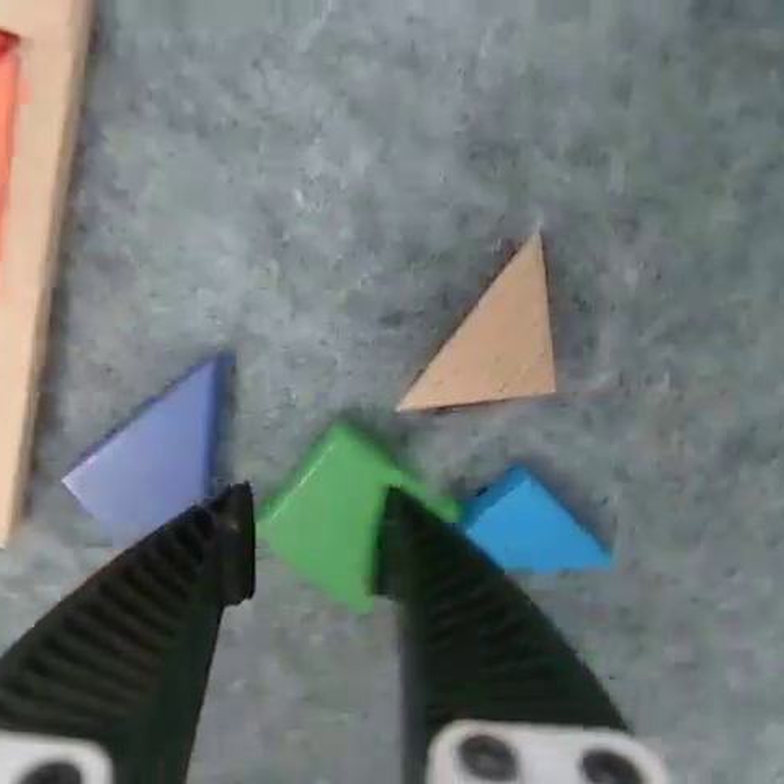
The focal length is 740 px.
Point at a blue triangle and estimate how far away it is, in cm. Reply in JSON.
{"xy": [533, 523], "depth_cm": 17.4}
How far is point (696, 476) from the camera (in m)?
0.177
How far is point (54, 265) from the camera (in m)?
0.158
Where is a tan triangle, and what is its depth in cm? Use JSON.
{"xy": [492, 343], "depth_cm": 15.7}
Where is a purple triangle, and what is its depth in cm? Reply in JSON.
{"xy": [157, 459], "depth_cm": 16.8}
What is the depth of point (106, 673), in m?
0.085
